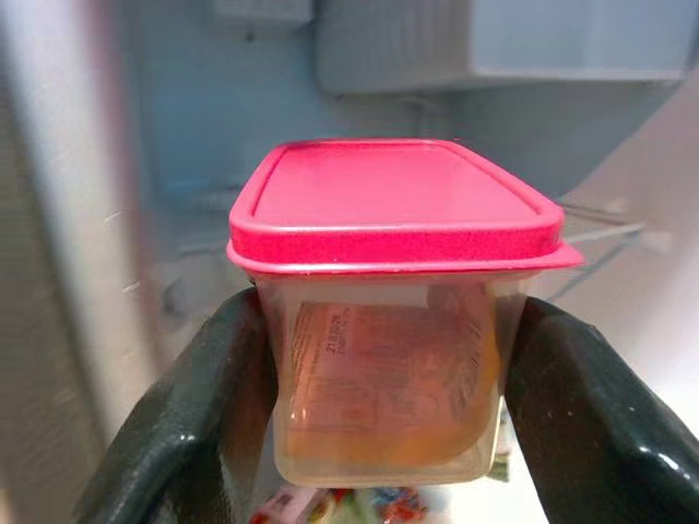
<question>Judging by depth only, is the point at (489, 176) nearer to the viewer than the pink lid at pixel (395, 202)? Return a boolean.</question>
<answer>false</answer>
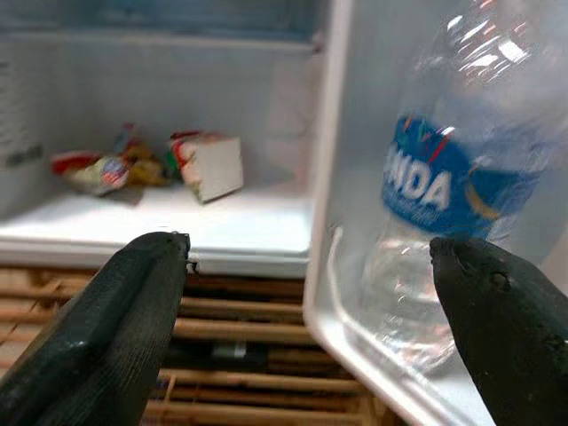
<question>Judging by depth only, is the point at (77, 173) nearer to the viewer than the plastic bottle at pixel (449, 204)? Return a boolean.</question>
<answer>false</answer>
